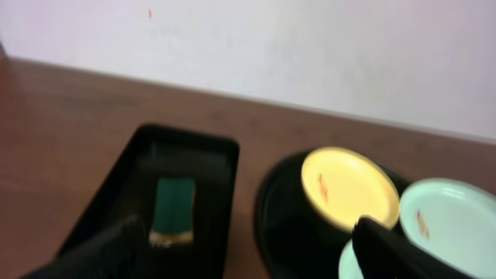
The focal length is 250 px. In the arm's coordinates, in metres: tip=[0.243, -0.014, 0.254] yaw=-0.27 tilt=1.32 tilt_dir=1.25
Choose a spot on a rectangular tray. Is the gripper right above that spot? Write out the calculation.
Rectangular tray: at (166, 152)
Spot straight below the gripper: below the image
Error right in the image ≈ -0.107 m
Error up in the image ≈ 0.289 m
Image right, in the arm's axes = (cos(yaw), sin(yaw)) = (cos(-0.27), sin(-0.27)) = (0.964, -0.267)
Image up, in the arm's axes = (-sin(yaw), cos(yaw)) = (0.267, 0.964)
Move = error right × image right + error up × image up = -0.107 × (0.964, -0.267) + 0.289 × (0.267, 0.964) = (-0.026, 0.307) m
New position = tip + move = (0.243, -0.014) + (-0.026, 0.307) = (0.217, 0.293) m
Distance to move = √((-0.026)² + 0.307²) = 0.308 m
Lined up (within 0.02 m)? 0.308 ≥ 0.02, so no
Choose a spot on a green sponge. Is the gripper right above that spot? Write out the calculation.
Green sponge: at (171, 232)
Spot straight below the gripper: below the image
Error right in the image ≈ -0.058 m
Error up in the image ≈ 0.123 m
Image right, in the arm's axes = (cos(yaw), sin(yaw)) = (cos(-0.27), sin(-0.27)) = (0.964, -0.267)
Image up, in the arm's axes = (-sin(yaw), cos(yaw)) = (0.267, 0.964)
Move = error right × image right + error up × image up = -0.058 × (0.964, -0.267) + 0.123 × (0.267, 0.964) = (-0.023, 0.134) m
New position = tip + move = (0.243, -0.014) + (-0.023, 0.134) = (0.220, 0.120) m
Distance to move = √((-0.023)² + 0.134²) = 0.136 m
Lined up (within 0.02 m)? 0.136 ≥ 0.02, so no
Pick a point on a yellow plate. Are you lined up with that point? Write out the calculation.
Yellow plate: at (350, 189)
Spot straight below the gripper: below the image
Error right in the image ≈ 0.246 m
Error up in the image ≈ 0.253 m
Image right, in the arm's axes = (cos(yaw), sin(yaw)) = (cos(-0.27), sin(-0.27)) = (0.964, -0.267)
Image up, in the arm's axes = (-sin(yaw), cos(yaw)) = (0.267, 0.964)
Move = error right × image right + error up × image up = 0.246 × (0.964, -0.267) + 0.253 × (0.267, 0.964) = (0.305, 0.178) m
New position = tip + move = (0.243, -0.014) + (0.305, 0.178) = (0.548, 0.164) m
Distance to move = √(0.305² + 0.178²) = 0.353 m
Lined up (within 0.02 m)? 0.353 ≥ 0.02, so no
